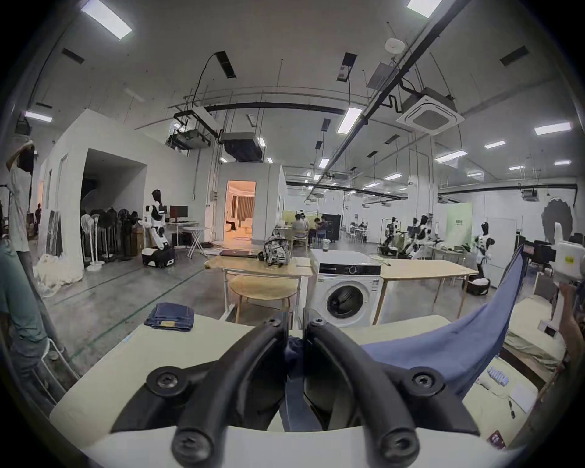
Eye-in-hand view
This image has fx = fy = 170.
1. dist the spot at pixel (197,270) to the spot at pixel (217,129) in m?
3.58m
2. the depth at the spot at pixel (159,268) in m?
2.78m
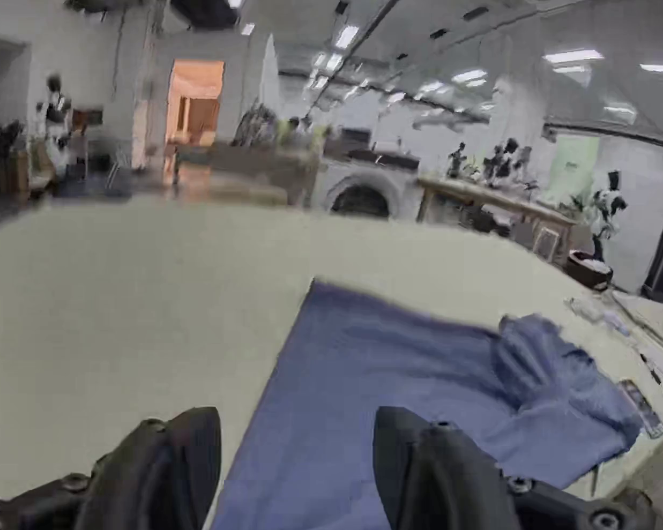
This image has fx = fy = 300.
3. dist the spot at pixel (341,395) to the spot at pixel (344,146) in m?
1.50m
4. the depth at the spot at pixel (341,395) in m?
0.34m
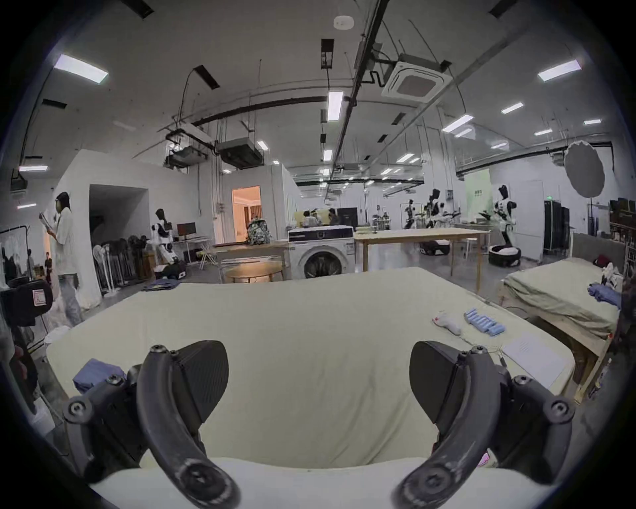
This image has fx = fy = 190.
5. dist the spot at pixel (374,93) to the spot at pixel (290,99) in m?
3.47m
6. the depth at the spot at pixel (290,99) in m?
3.25m
